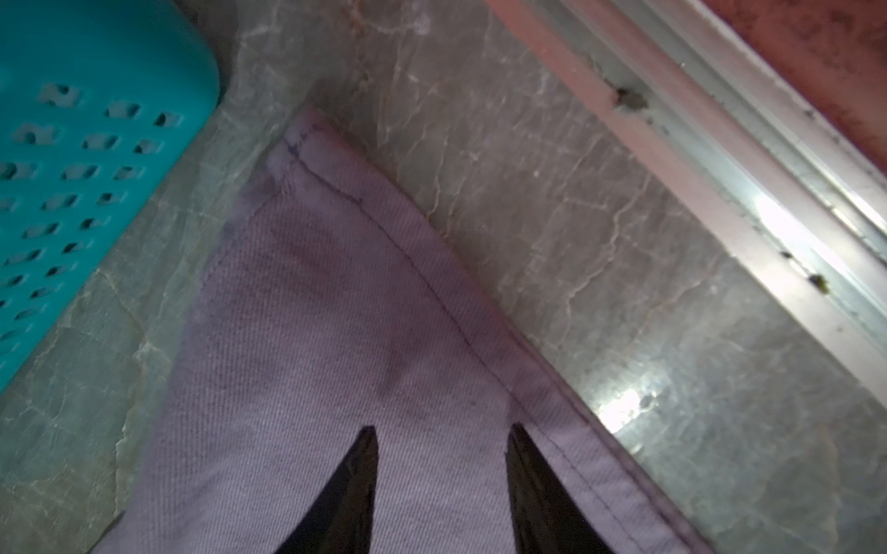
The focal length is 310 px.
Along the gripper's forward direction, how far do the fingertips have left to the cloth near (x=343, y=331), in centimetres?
Still 2.6 cm.
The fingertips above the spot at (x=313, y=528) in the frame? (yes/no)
Yes.
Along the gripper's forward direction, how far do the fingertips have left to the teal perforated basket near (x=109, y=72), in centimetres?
Still 1.9 cm.
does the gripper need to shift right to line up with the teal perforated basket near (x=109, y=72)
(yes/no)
No
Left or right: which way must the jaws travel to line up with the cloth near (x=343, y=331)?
Easy: left.
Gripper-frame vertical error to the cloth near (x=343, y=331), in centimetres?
Go 2.2 cm up.
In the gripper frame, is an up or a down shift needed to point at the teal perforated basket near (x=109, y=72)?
Move the gripper up.
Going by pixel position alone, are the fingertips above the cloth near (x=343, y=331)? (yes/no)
No.
